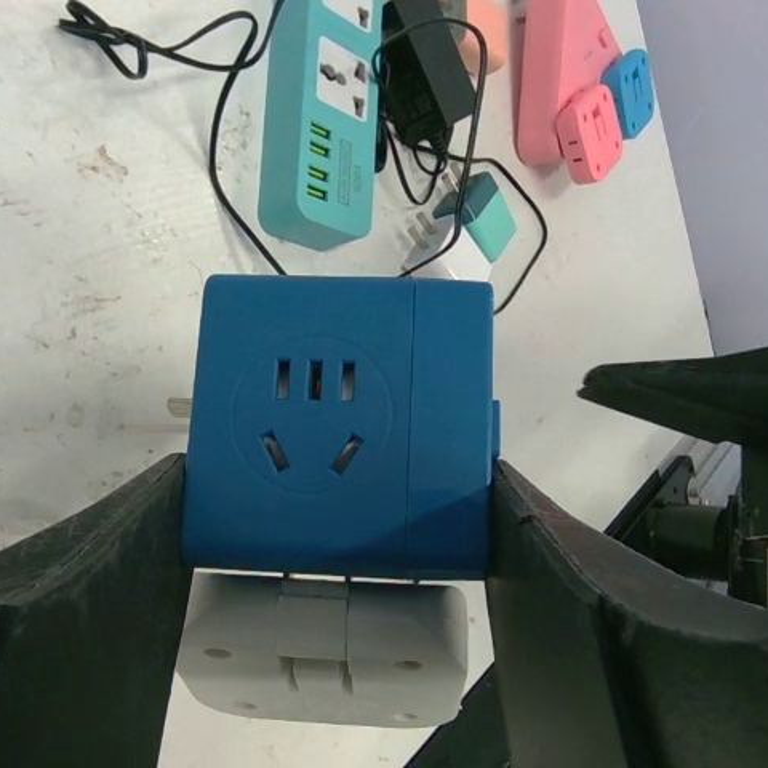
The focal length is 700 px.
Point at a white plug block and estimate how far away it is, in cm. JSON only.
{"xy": [320, 656], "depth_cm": 13.3}
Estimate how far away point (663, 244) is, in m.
0.671
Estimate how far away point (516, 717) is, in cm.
11.1
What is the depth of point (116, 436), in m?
0.288
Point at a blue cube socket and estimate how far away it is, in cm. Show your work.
Position in the image: (336, 423)
Endpoints: (190, 417), (497, 433)
Span in pixels = √((497 − 190)² + (433 − 417)²) = 307 px
True span ≈ 6.0 cm
Depth = focal length × true span / span in pixels = 700 × 6.0 / 307 = 13.7 cm
